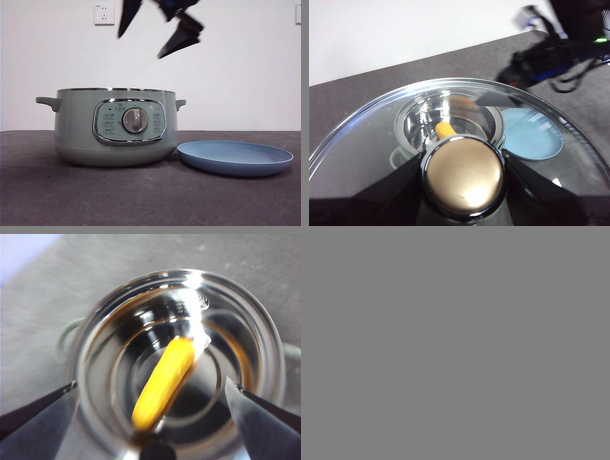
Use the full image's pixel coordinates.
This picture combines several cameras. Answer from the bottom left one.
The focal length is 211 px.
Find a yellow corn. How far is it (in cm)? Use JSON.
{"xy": [164, 380], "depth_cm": 26.2}
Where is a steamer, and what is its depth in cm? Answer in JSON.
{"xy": [94, 328], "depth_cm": 29.2}
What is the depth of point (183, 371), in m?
0.274
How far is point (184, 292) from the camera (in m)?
0.288
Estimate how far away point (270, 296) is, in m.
0.390
